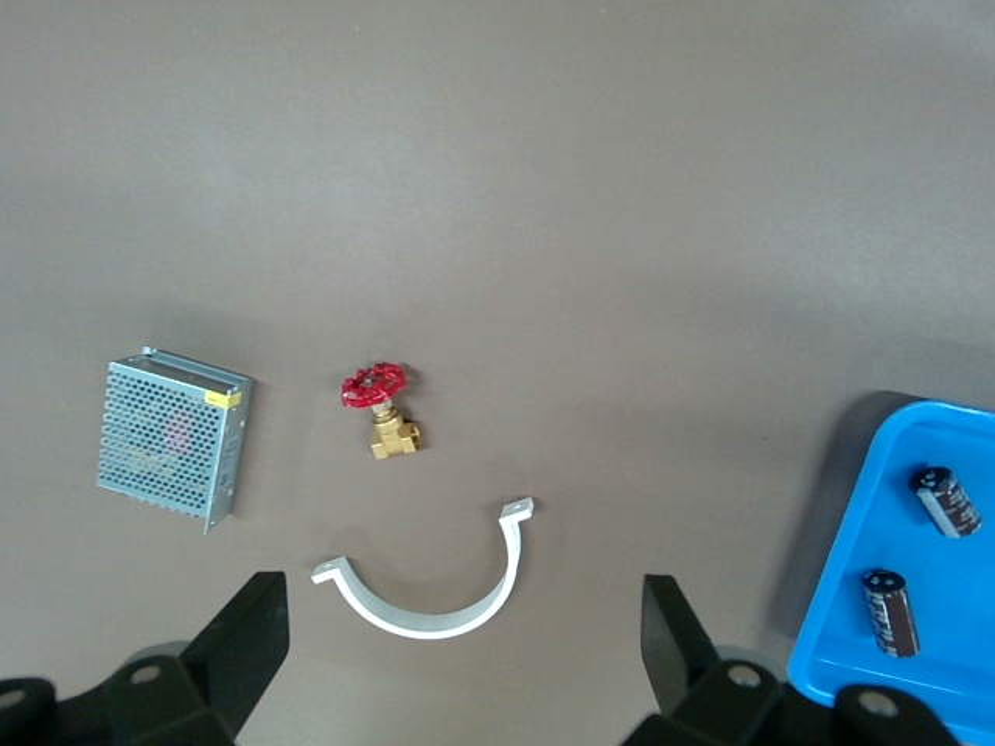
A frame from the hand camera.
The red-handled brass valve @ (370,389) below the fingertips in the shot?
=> No.
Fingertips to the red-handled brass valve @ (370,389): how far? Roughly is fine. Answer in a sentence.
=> The straight-line distance between the gripper tips and the red-handled brass valve @ (370,389) is 30 centimetres.
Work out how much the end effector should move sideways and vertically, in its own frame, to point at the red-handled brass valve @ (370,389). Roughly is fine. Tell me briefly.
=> You'd move 9 centimetres to the left and 3 centimetres up.
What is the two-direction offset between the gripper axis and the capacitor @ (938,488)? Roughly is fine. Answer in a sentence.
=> It's 33 centimetres to the right and 4 centimetres down in the gripper's frame.
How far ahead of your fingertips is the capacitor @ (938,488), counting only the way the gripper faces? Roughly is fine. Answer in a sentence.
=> The capacitor @ (938,488) lies ahead of the gripper tips, along the gripper axis, by 27 centimetres.
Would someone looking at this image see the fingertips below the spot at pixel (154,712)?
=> No.
